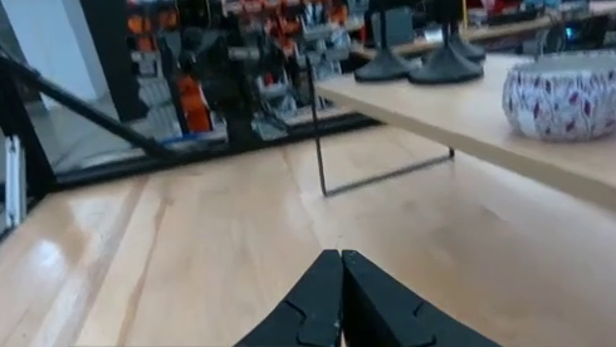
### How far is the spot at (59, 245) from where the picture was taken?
51.6cm

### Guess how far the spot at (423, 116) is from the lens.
30.3cm

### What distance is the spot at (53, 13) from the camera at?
473.3cm

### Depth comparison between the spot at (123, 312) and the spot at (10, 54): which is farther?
The spot at (10, 54)

